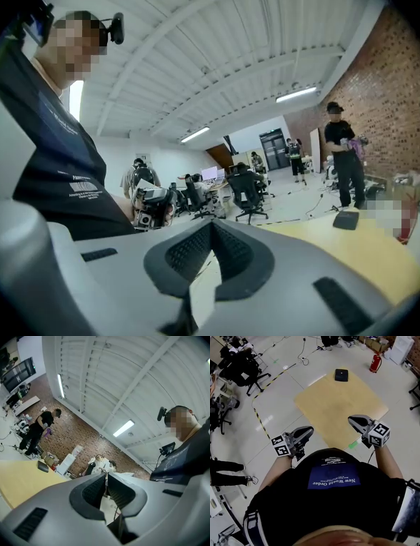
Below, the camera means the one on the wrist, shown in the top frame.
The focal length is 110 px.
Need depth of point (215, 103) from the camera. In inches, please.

About 110.4 inches.

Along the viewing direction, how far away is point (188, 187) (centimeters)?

243.4 centimeters or so.

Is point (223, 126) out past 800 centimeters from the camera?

No.

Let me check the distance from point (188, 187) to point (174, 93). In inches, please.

~84.2 inches

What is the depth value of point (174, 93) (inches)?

It's roughly 80.3 inches from the lens.

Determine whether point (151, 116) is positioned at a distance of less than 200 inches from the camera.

Yes.

